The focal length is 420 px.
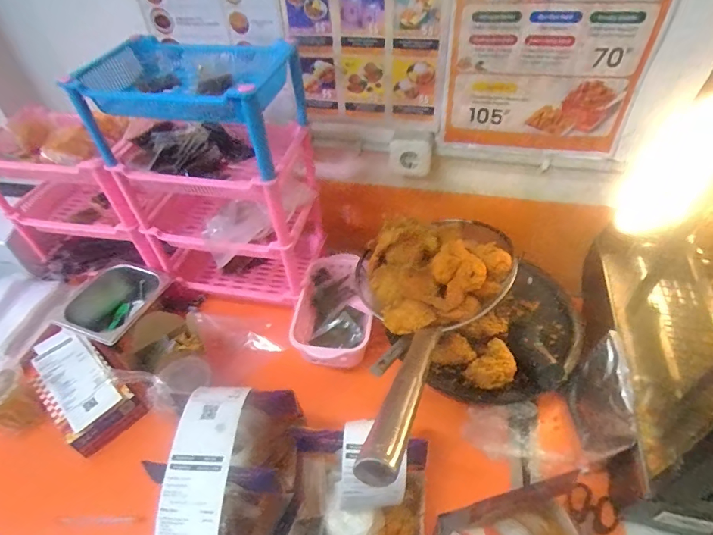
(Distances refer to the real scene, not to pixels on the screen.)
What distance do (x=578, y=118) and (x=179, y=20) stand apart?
67.4cm

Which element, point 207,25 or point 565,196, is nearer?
point 207,25

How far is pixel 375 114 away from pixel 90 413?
690mm

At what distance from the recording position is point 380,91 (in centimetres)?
75.4

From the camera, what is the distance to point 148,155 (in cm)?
66.2

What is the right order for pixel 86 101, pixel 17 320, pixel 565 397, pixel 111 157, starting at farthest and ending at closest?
pixel 17 320 → pixel 565 397 → pixel 111 157 → pixel 86 101

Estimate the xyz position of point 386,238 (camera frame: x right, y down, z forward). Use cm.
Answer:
(5.4, -5.3, 76.9)

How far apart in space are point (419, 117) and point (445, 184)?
0.16m

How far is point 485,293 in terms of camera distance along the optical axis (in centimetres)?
71.8

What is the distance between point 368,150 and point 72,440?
700 millimetres

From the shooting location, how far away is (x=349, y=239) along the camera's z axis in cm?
101.8

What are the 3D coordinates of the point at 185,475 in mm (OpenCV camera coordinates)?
(-204, 247, 504)

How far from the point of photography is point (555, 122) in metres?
0.72

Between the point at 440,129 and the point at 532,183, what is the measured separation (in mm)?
212

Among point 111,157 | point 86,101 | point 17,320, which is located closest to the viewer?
point 86,101

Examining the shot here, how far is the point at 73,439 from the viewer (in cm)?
63.3

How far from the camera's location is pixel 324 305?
0.87 metres

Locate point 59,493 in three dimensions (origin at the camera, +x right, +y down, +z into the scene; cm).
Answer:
(-50.7, 38.6, 72.3)

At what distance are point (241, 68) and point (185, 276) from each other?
1.543 feet

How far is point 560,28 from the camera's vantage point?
61.2cm

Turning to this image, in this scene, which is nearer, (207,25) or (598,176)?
(207,25)

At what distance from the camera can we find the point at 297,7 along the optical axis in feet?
2.15

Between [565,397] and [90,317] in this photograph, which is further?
[90,317]
